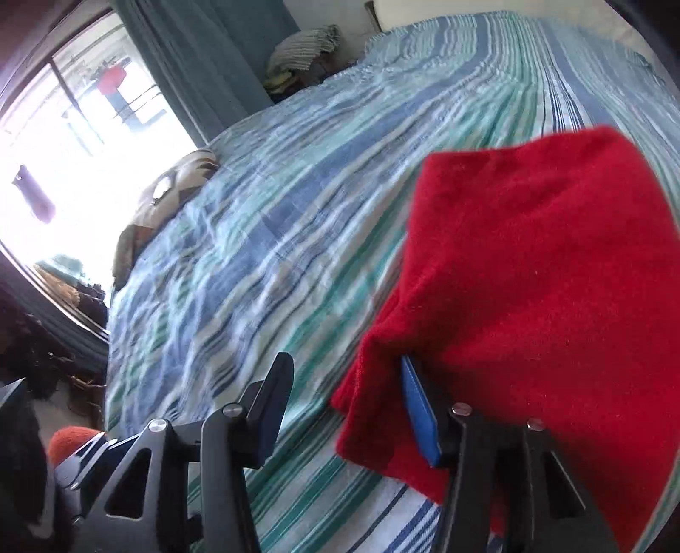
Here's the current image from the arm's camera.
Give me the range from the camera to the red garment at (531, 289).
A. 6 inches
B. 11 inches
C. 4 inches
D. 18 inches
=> C.
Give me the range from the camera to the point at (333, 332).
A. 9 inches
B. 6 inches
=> B.
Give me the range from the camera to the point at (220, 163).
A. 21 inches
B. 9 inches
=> A.
